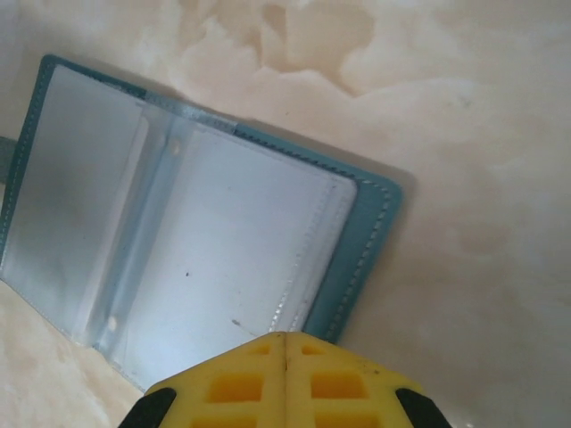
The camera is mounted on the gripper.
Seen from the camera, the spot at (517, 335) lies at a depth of four inches.
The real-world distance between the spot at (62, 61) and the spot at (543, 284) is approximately eight inches.
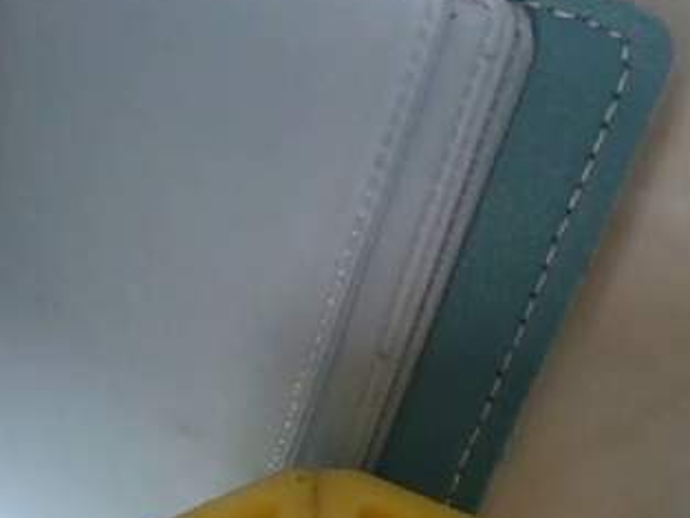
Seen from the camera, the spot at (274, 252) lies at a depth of four inches.
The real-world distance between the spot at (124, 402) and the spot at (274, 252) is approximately one inch.
